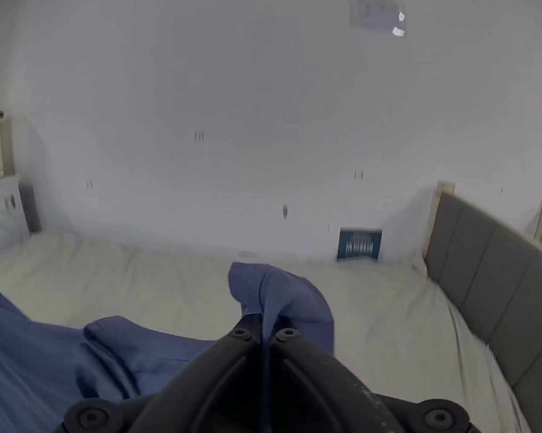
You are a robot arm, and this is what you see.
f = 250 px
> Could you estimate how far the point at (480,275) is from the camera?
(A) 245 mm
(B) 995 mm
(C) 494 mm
C
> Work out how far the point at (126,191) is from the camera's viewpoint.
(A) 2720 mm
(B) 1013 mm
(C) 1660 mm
B
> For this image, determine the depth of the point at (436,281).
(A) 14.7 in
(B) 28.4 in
B
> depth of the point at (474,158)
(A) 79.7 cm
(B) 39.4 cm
A
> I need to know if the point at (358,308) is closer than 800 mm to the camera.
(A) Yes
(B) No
A
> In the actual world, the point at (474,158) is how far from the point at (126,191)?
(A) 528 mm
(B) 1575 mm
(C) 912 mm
B
